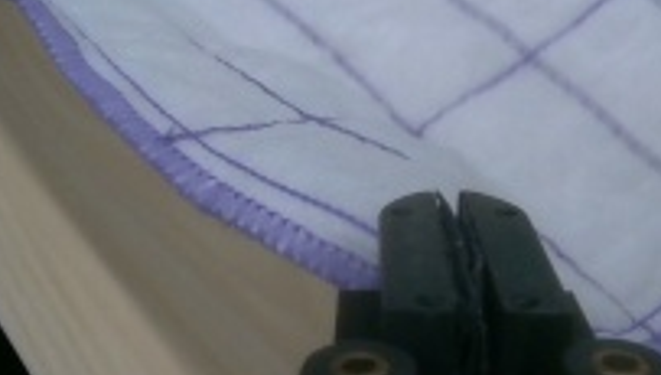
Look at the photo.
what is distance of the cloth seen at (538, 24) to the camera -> 214 mm
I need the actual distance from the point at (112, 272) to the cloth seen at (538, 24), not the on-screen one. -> 144 mm
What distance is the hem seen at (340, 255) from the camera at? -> 132 mm
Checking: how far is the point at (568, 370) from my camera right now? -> 69 mm
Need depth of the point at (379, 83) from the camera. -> 209 mm
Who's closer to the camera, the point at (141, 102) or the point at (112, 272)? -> the point at (141, 102)
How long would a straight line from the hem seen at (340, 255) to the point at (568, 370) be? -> 67 mm
